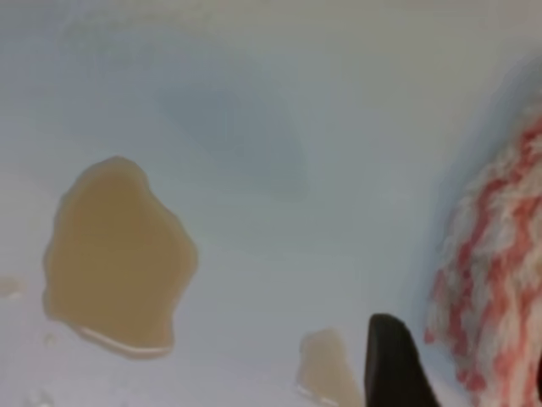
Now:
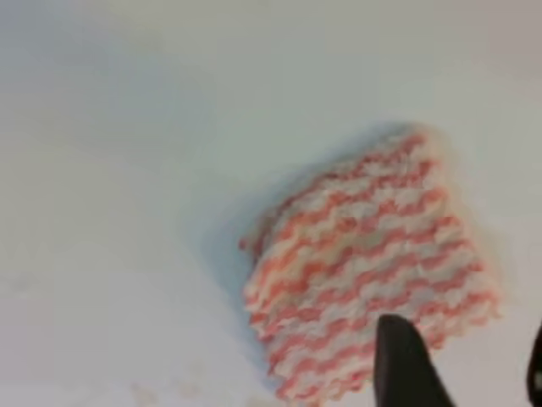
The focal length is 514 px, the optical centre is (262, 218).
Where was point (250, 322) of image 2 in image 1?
out of view
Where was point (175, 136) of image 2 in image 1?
[266, 208]
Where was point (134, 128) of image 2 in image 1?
[210, 200]
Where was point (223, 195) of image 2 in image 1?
[339, 287]
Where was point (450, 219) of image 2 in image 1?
out of view
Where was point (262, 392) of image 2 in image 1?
out of view
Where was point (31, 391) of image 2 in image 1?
out of view
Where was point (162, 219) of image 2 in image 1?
[256, 319]
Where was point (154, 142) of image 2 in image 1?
[238, 218]
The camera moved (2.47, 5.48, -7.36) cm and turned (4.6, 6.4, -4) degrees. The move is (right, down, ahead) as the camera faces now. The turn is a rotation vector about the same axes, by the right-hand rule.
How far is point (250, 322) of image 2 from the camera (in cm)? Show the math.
Match in image 1: out of view, so can't triangulate
Depth ~ 26.3 cm
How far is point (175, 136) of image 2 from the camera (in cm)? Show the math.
Match in image 1: (266, 208)
Lens distortion: small
With the camera's turn undone = (266, 208) rotated by (-4.6, -6.4, 4) degrees = (208, 248)
Disparity in y = 248 - 136 = 112 px
Pixels from centre = 248 - 218 = 30 px
Depth = (focal length * move down - pixels from centre * move ahead) / disparity = (514 * 5.48 - 30 * (-7.36)) / 112 = (2816.72 - (-220.8)) / 112 = 3037.52 / 112 = 27.1 cm
